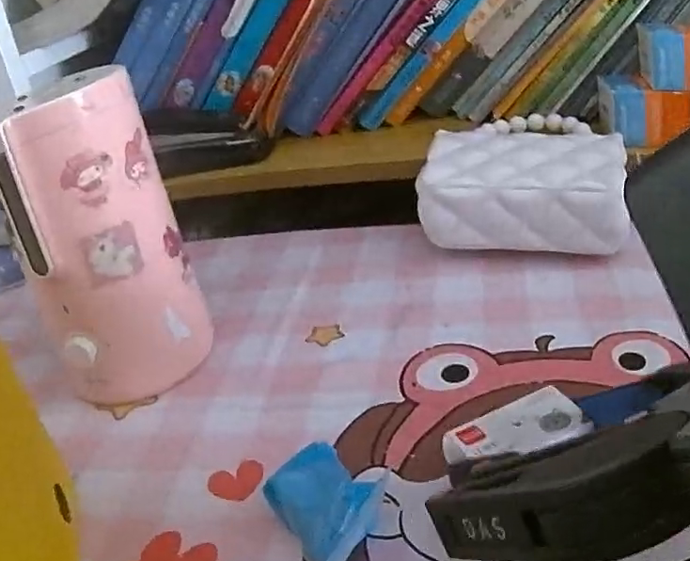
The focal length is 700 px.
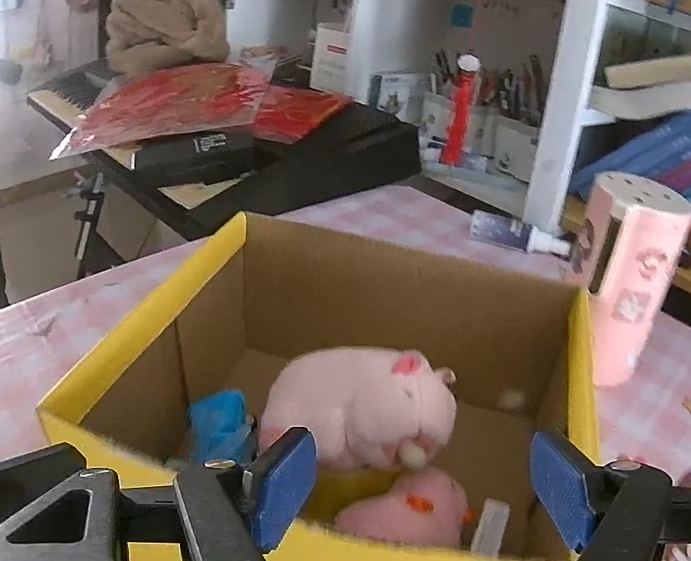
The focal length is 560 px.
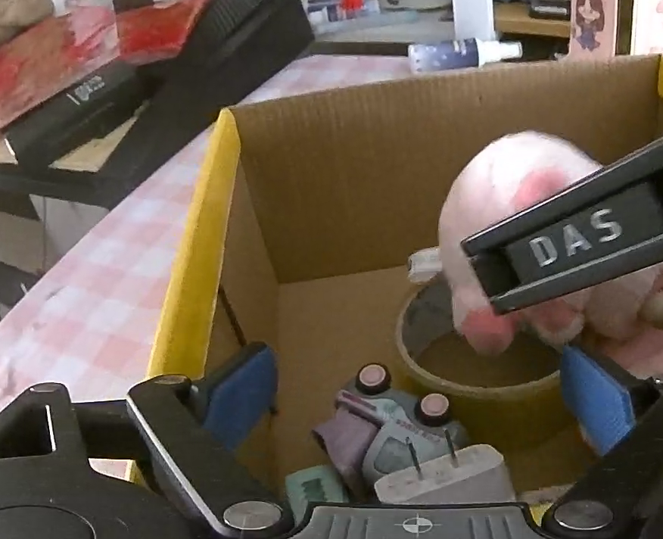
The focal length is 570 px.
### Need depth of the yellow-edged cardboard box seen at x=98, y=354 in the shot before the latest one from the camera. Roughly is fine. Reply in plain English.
The yellow-edged cardboard box seen at x=98, y=354 in the shot before the latest one lies at roughly 0.25 metres from the camera.

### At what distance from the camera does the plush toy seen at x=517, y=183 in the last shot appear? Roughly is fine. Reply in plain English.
The distance between the lens and the plush toy seen at x=517, y=183 in the last shot is 0.19 metres.

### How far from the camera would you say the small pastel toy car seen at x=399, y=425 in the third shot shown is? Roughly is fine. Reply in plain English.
The camera's distance to the small pastel toy car seen at x=399, y=425 in the third shot shown comes out to 0.20 metres.

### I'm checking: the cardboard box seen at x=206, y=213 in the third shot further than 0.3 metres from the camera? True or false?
false

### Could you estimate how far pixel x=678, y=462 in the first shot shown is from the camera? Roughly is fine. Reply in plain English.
The camera sees pixel x=678, y=462 in the first shot shown at a depth of 0.14 metres.

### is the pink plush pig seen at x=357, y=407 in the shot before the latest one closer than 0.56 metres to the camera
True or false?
true

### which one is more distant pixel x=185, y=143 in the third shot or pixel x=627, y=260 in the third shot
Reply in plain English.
Between pixel x=185, y=143 in the third shot and pixel x=627, y=260 in the third shot, the more distant from the lens is pixel x=185, y=143 in the third shot.

